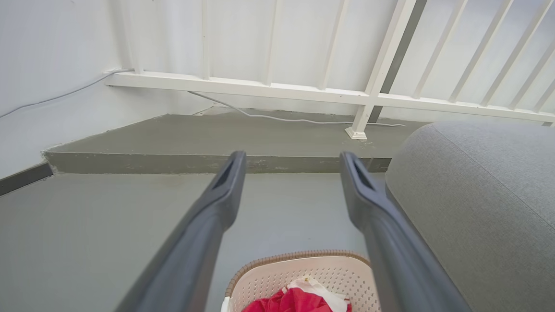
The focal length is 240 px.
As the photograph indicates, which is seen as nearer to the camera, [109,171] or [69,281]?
[69,281]

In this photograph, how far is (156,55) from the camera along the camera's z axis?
2.409ft

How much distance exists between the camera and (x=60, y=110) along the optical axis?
0.599m

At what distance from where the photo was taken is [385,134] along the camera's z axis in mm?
1002

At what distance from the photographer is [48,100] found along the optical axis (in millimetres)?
567

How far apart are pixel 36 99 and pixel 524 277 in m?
1.051

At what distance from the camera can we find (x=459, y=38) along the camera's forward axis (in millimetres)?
811

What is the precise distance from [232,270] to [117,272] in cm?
23.7

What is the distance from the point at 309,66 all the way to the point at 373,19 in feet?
1.021

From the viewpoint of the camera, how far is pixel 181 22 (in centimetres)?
75.2

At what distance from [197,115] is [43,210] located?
51.7 cm

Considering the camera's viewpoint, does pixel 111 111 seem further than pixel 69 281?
Yes

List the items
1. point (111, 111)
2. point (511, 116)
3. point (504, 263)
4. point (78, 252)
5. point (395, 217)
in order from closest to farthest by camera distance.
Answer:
point (395, 217) < point (504, 263) < point (78, 252) < point (111, 111) < point (511, 116)

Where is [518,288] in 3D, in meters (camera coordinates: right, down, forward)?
(0.387, 0.214, 0.348)

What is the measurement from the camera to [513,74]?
0.909 m

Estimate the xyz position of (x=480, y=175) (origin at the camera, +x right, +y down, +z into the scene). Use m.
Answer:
(0.395, 0.039, 0.434)

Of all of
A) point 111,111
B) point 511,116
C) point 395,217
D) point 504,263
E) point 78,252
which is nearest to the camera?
point 395,217

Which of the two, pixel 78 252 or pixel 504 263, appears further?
pixel 78 252

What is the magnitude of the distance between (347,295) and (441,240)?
23.5cm

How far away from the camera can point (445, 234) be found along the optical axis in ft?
1.586

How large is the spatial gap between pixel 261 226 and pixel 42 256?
1.585ft

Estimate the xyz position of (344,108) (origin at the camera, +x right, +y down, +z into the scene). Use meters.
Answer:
(0.316, -0.226, 1.081)

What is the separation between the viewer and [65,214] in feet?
1.881
